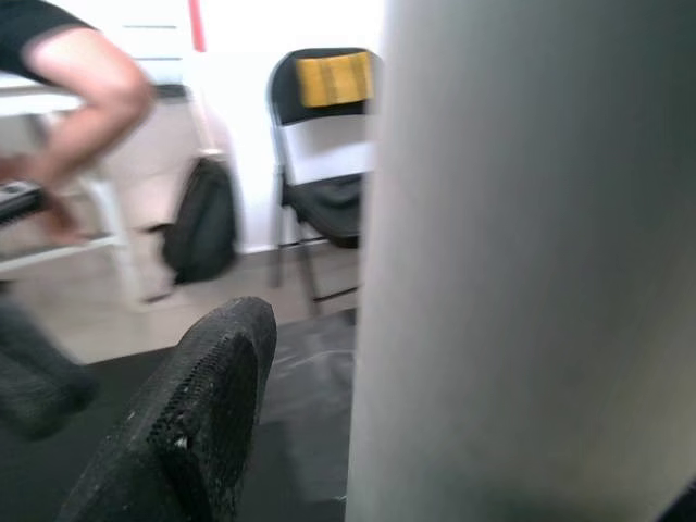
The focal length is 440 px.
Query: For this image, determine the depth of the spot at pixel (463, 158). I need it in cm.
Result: 4.8 cm
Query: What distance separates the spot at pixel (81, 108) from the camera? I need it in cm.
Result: 86.5 cm
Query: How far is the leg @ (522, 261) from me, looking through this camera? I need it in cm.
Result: 4.8 cm
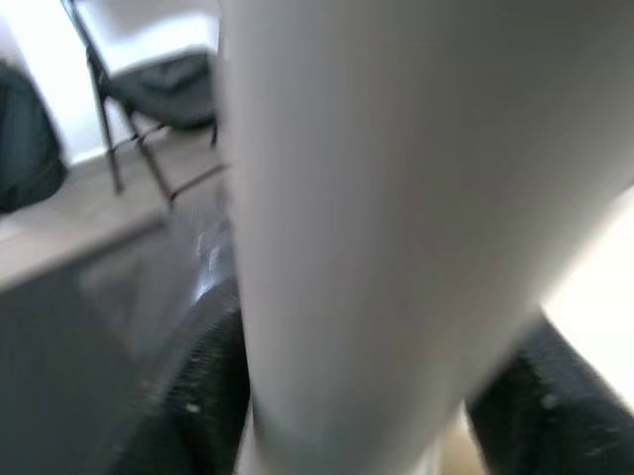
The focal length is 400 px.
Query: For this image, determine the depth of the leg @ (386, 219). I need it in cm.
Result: 4.9 cm
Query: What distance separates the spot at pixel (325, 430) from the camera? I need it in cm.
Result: 6.4 cm
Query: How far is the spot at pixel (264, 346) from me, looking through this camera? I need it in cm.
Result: 6.3 cm
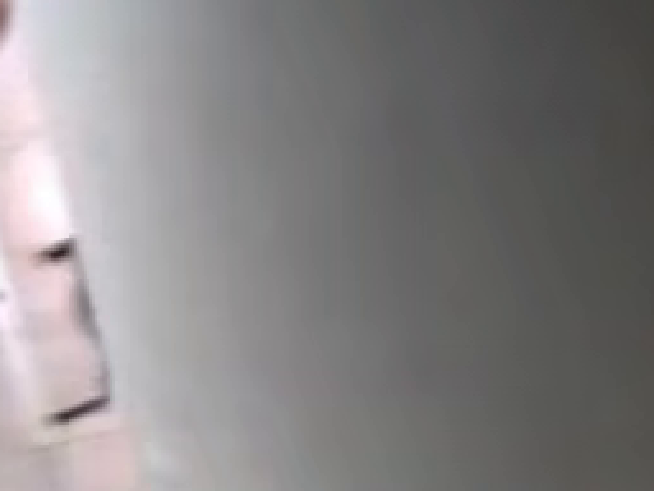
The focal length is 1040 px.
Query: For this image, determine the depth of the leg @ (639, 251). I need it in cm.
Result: 4.3 cm
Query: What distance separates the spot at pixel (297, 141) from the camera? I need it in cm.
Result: 4.6 cm
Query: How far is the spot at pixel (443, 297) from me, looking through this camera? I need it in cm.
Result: 4.7 cm
